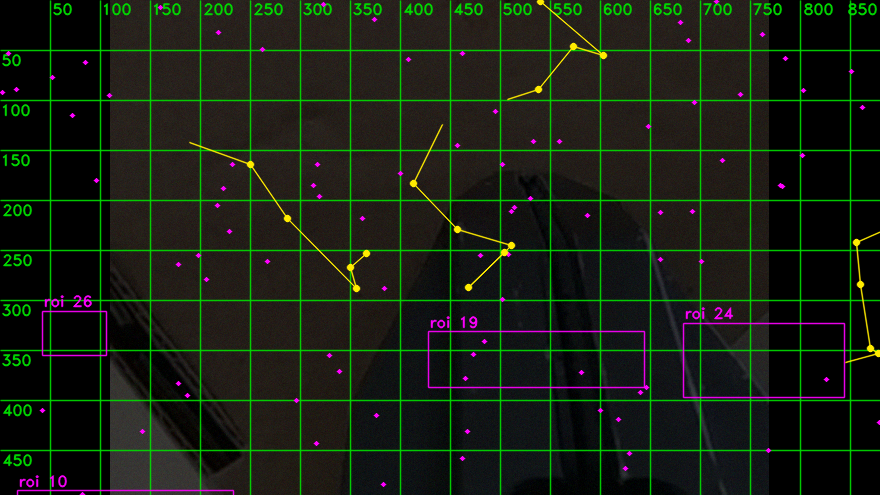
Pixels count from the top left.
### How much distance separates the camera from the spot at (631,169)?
About 0.10 metres

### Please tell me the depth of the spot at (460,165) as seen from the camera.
About 0.10 metres

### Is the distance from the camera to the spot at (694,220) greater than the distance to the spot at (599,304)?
Yes

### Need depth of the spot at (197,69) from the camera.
About 0.10 metres

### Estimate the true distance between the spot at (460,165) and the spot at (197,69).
About 0.03 metres

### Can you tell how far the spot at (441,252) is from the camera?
About 0.08 metres

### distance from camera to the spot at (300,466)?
About 0.09 metres

